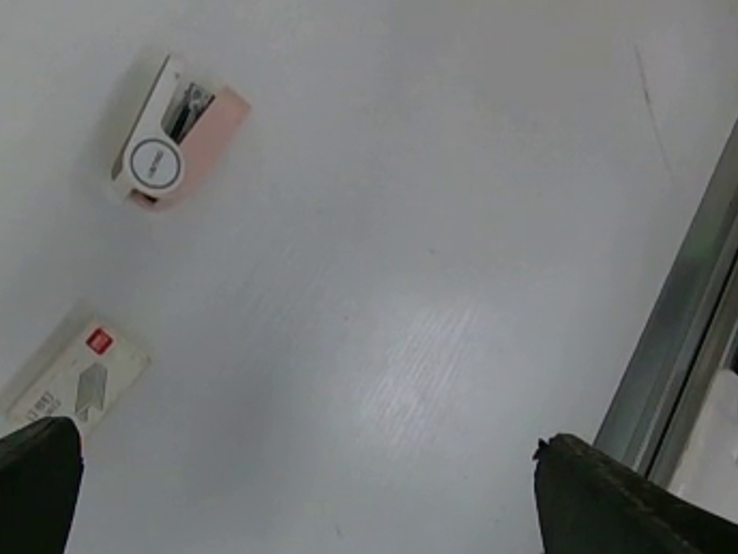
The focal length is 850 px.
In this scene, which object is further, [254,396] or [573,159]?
[573,159]

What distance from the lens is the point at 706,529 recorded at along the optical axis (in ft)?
0.314

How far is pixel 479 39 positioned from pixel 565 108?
0.063 meters

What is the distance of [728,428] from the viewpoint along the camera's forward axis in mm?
496

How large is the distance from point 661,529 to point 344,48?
363 mm

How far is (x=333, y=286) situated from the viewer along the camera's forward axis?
403mm

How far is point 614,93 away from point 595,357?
15.5 cm

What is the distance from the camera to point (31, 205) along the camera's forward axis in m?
0.348

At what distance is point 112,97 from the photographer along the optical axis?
0.370 meters

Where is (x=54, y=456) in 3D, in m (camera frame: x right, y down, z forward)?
(-0.052, 0.030, 0.135)

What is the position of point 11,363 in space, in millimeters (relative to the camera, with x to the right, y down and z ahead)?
(-145, 35, 333)

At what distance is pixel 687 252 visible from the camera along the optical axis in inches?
20.20

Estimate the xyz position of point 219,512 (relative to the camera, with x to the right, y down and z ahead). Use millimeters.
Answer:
(-66, 103, 360)

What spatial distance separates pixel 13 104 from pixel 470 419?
0.843ft

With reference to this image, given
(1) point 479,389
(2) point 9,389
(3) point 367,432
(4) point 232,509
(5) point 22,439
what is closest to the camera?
(5) point 22,439

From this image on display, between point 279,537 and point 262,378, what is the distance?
0.072 m

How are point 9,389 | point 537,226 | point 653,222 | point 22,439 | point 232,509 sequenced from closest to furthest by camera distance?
point 22,439 < point 9,389 < point 232,509 < point 537,226 < point 653,222

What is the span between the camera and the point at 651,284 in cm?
49.4

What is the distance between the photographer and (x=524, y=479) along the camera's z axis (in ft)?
1.426

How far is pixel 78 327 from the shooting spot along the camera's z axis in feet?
1.139

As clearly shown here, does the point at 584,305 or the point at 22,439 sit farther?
the point at 584,305

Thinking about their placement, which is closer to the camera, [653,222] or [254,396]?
[254,396]

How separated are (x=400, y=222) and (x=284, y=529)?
0.522ft
